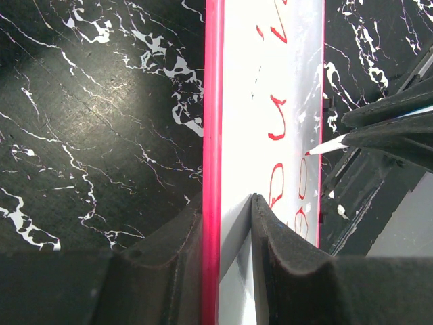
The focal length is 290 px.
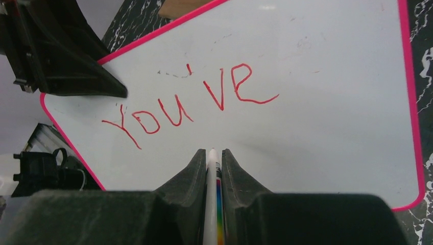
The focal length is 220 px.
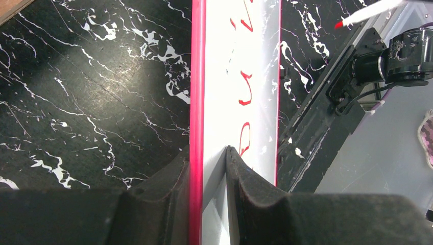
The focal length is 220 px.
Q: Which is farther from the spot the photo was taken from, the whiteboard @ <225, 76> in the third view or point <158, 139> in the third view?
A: Point <158, 139> in the third view
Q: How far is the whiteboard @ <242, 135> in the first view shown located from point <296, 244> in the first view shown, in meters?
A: Around 0.062 metres
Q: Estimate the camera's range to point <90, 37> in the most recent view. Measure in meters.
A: Around 0.285 metres
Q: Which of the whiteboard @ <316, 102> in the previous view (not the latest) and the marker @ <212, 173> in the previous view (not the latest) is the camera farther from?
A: The whiteboard
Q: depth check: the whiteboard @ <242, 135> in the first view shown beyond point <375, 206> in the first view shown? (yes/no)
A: No
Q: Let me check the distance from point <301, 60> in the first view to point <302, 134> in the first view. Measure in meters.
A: Around 0.061 metres
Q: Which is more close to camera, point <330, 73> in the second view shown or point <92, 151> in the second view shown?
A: Point <330, 73> in the second view shown
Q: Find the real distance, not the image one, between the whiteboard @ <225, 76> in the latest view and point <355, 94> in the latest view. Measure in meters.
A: Around 0.440 metres
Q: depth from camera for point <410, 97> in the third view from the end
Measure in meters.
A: Around 0.177 metres
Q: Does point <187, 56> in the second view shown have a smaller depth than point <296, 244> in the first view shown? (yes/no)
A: No
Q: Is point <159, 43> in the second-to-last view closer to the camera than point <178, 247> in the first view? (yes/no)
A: No
